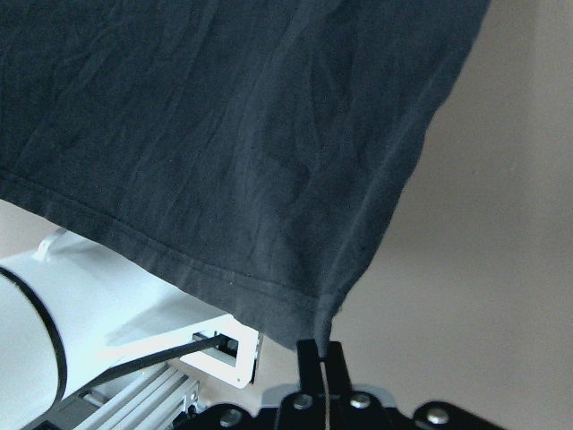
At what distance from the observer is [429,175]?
0.335 meters

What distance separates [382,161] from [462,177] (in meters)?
0.102

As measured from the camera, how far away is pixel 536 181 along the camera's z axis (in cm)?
31.1

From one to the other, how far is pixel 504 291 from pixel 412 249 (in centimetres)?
8.2

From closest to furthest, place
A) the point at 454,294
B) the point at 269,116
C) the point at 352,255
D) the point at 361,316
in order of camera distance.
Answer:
the point at 352,255, the point at 269,116, the point at 454,294, the point at 361,316

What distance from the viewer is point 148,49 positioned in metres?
0.336

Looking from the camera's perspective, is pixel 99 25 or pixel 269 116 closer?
pixel 269 116

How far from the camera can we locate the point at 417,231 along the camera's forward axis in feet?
1.186

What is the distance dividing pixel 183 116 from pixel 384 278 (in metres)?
0.231

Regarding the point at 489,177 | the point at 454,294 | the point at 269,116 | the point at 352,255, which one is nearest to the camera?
the point at 352,255

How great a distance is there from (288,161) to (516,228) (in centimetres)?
19.3

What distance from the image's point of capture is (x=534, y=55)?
0.285m

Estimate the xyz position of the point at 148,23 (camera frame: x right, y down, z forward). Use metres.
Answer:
(-0.113, -0.154, 0.335)

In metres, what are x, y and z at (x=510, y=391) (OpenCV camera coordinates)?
(0.196, 0.157, 0.363)

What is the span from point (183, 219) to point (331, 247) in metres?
0.122

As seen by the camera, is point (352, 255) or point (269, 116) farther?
point (269, 116)

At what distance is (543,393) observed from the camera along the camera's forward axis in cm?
35.1

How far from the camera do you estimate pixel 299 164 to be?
0.277 meters

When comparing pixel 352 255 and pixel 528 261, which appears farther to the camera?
pixel 528 261

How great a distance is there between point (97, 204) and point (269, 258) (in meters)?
0.165

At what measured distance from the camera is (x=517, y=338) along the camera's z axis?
35.2cm

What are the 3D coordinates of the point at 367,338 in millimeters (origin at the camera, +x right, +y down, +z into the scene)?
(80, 125, 415)

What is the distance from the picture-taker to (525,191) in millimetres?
317
